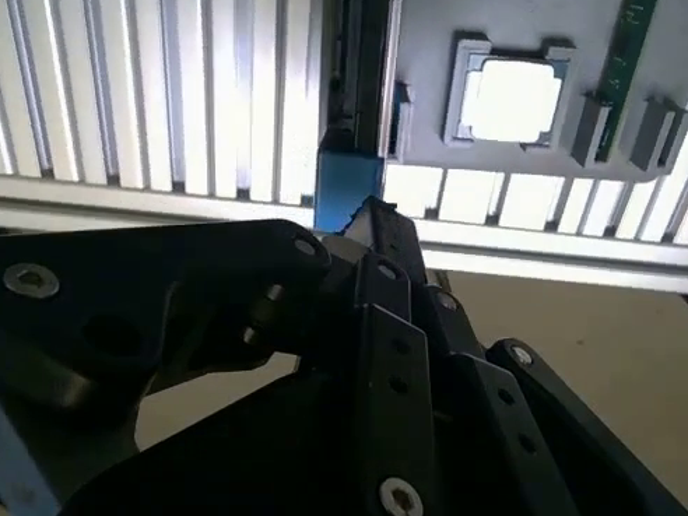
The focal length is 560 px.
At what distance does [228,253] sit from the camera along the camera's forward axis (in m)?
0.100

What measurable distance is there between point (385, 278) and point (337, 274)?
10 mm

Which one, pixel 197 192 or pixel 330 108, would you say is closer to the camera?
pixel 330 108

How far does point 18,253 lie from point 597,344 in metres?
1.383

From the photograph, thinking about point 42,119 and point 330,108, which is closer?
point 330,108

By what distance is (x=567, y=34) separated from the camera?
0.929 feet

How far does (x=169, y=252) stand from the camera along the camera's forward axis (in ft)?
0.303

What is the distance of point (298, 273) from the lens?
0.105m

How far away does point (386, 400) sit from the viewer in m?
0.080

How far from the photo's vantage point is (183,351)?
97 mm

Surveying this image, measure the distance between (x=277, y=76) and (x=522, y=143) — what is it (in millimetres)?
142

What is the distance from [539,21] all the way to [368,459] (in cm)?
27.6

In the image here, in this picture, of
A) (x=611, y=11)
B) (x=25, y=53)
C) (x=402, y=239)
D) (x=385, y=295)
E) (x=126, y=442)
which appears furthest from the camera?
(x=25, y=53)

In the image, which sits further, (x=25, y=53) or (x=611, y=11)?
(x=25, y=53)

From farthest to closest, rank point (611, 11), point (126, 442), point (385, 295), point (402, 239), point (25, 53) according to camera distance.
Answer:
1. point (25, 53)
2. point (611, 11)
3. point (402, 239)
4. point (385, 295)
5. point (126, 442)

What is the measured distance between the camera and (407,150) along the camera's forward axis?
321 millimetres

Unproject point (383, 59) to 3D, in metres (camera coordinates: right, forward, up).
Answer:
(0.011, 0.156, 0.056)

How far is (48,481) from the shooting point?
6.2cm

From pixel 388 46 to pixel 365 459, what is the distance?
0.394 ft

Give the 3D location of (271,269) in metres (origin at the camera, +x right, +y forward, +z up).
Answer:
(-0.013, 0.101, -0.002)

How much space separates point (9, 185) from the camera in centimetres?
35.2

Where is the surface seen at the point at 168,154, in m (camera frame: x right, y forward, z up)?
(-0.105, 0.335, 0.062)

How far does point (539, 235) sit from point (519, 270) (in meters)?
0.029
